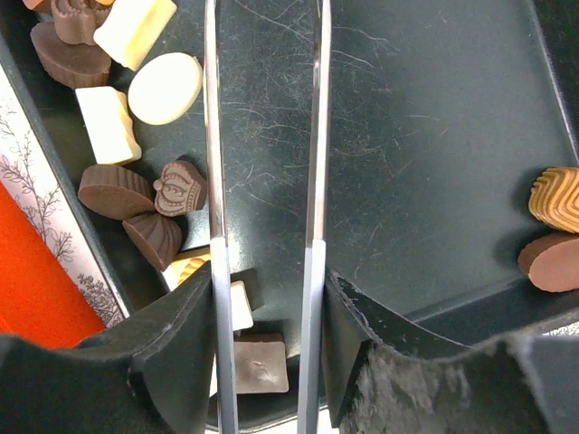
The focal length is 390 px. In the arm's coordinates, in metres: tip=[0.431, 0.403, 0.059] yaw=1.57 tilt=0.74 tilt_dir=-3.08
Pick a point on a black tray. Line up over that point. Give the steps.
Black tray: at (486, 92)
Where the gripper would land: (275, 244)
Gap right in the picture ~ 0.099 m
Gap up in the picture ~ 0.072 m
Picture right, in the arm's axes = (cos(yaw), sin(yaw)) = (cos(1.57), sin(1.57)) = (0.001, 1.000)
Picture up, in the arm's axes = (-sin(yaw), cos(yaw)) = (-1.000, 0.001)
Move = gap right * picture right + gap up * picture up = 0.099 * (0.001, 1.000) + 0.072 * (-1.000, 0.001) = (-0.072, 0.099) m
New position = tip + move = (0.431, 0.403) + (-0.072, 0.099) = (0.359, 0.502) m
Distance to move = sqrt((-0.072)**2 + 0.099**2) = 0.122 m
Lined up before the move (within 0.02 m)? 0.122 >= 0.02, so no
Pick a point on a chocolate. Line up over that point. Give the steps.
Chocolate: at (564, 261)
Where the gripper would land: (275, 244)
Gap right in the picture ~ 0.130 m
Gap up in the picture ~ -0.005 m
Picture right, in the arm's axes = (cos(yaw), sin(yaw)) = (cos(1.57), sin(1.57)) = (0.001, 1.000)
Picture up, in the arm's axes = (-sin(yaw), cos(yaw)) = (-1.000, 0.001)
Move = gap right * picture right + gap up * picture up = 0.130 * (0.001, 1.000) + (-0.005) * (-1.000, 0.001) = (0.005, 0.130) m
New position = tip + move = (0.431, 0.403) + (0.005, 0.130) = (0.436, 0.533) m
Distance to move = sqrt(0.005**2 + 0.130**2) = 0.130 m
Lined up before the move (within 0.02 m)? 0.130 >= 0.02, so no
